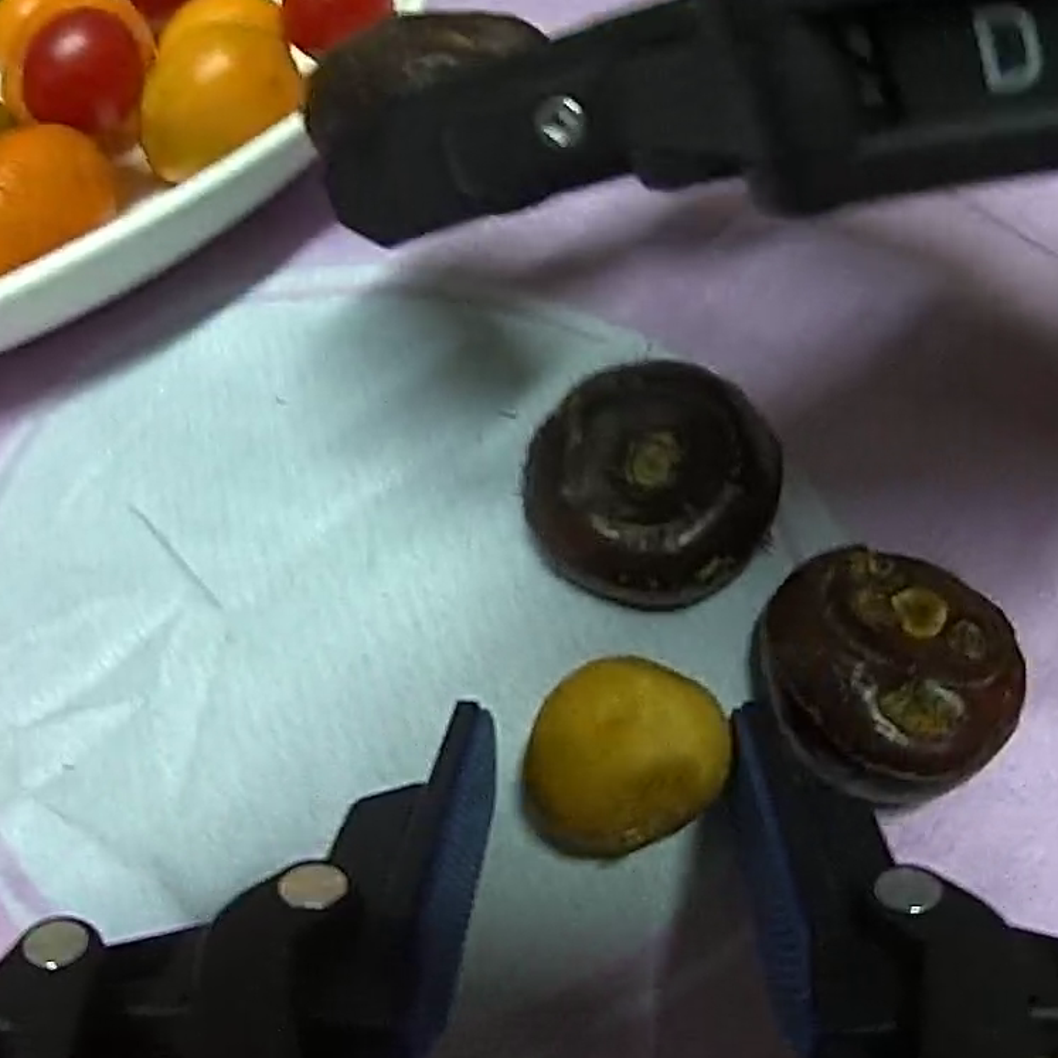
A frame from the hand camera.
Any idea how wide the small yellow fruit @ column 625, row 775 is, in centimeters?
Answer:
3 cm.
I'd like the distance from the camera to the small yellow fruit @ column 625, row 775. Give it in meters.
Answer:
0.11 m.
